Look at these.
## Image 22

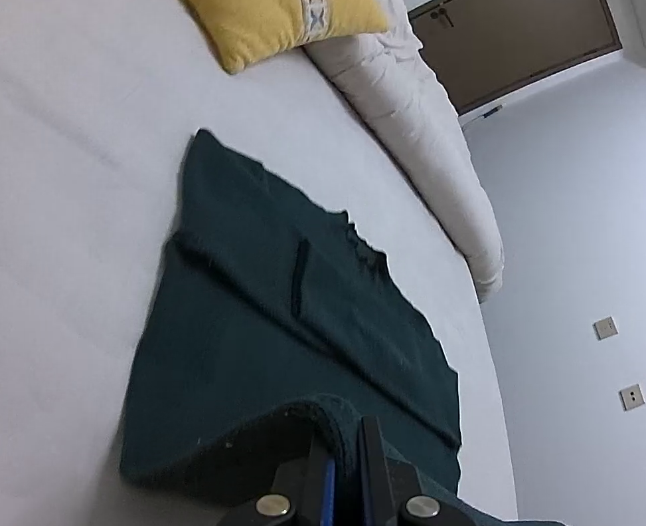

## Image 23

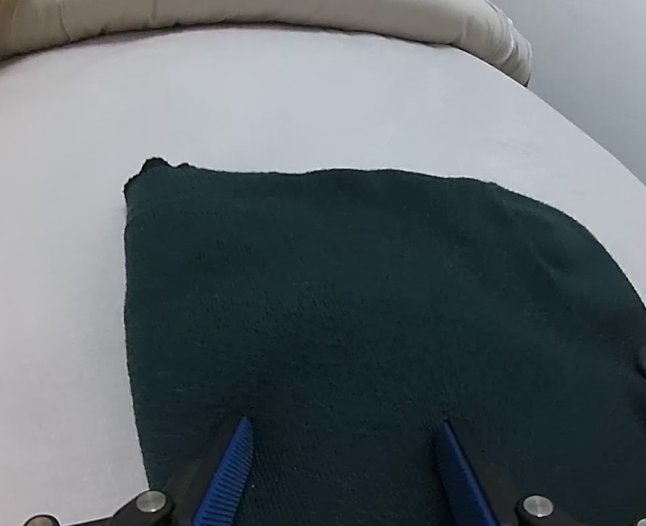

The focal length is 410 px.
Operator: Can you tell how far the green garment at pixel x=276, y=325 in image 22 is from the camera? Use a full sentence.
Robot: The green garment at pixel x=276, y=325 in image 22 appears at a camera distance of 0.34m.
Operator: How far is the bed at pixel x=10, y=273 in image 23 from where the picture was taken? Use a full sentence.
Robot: The depth of the bed at pixel x=10, y=273 in image 23 is 0.17m.
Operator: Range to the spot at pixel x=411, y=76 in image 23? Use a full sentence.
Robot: The spot at pixel x=411, y=76 in image 23 is at a depth of 0.44m.
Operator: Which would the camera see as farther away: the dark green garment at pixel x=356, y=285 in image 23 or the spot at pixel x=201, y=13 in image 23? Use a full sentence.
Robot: Seen from the camera, of the dark green garment at pixel x=356, y=285 in image 23 and the spot at pixel x=201, y=13 in image 23 the further one is the spot at pixel x=201, y=13 in image 23.
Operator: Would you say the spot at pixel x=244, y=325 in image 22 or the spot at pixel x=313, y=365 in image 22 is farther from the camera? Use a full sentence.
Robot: Of the spot at pixel x=244, y=325 in image 22 and the spot at pixel x=313, y=365 in image 22, the camera is farther from the spot at pixel x=313, y=365 in image 22.
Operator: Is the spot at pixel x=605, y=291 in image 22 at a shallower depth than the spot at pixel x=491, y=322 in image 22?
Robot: Yes
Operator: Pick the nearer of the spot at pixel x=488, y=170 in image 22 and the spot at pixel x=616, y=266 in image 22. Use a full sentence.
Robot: Depth-wise, of the spot at pixel x=488, y=170 in image 22 and the spot at pixel x=616, y=266 in image 22, the nearer is the spot at pixel x=616, y=266 in image 22.
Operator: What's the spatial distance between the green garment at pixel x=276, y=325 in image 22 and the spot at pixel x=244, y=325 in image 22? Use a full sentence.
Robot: A straight line from the green garment at pixel x=276, y=325 in image 22 to the spot at pixel x=244, y=325 in image 22 would be 0.04m long.
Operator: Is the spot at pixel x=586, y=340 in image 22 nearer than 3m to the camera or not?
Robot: Yes
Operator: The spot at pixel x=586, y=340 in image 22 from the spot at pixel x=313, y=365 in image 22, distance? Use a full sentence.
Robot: Measured in 3D, the distance from the spot at pixel x=586, y=340 in image 22 to the spot at pixel x=313, y=365 in image 22 is 1.55m.
